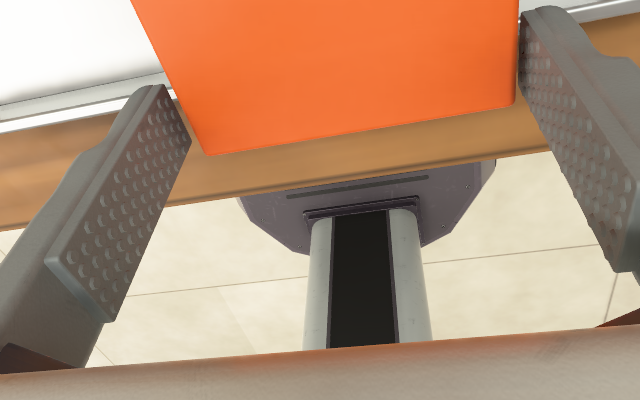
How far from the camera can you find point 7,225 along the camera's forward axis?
27.2 cm

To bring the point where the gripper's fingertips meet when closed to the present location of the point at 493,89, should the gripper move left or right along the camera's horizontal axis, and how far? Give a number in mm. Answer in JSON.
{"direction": "right", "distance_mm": 40}

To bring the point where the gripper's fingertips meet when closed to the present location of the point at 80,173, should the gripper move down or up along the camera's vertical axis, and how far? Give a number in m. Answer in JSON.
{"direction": "down", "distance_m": 0.028}

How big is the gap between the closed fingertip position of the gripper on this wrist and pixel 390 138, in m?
0.082

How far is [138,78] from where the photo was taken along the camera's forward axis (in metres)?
0.182

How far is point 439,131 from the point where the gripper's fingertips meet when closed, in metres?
0.088

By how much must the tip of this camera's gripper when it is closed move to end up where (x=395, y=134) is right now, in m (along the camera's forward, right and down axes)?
(0.075, 0.029, 0.005)

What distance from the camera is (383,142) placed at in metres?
0.221

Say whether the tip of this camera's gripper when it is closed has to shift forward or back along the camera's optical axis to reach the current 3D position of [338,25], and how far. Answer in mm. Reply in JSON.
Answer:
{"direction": "back", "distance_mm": 26}

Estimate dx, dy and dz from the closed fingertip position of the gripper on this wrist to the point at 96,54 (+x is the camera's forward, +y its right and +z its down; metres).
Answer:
(0.037, -0.088, -0.020)

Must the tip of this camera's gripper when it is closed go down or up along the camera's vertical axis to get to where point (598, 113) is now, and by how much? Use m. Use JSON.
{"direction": "down", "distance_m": 0.019}

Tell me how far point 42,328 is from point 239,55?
0.076 m

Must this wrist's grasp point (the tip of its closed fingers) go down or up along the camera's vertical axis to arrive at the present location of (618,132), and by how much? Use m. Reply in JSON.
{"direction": "down", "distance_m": 0.023}

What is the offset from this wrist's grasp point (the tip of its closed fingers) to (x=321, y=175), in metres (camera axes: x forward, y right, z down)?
(0.094, -0.004, 0.022)

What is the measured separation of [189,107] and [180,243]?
1346 millimetres

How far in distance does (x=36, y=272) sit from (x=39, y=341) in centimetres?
1.3

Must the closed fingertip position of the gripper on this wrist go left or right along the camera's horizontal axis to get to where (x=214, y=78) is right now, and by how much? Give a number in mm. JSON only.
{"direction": "left", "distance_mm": 33}

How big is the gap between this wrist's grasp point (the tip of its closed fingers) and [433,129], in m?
0.086

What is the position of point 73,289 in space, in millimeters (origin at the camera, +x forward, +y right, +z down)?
(99, -50, 18)

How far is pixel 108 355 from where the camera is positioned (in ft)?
6.166
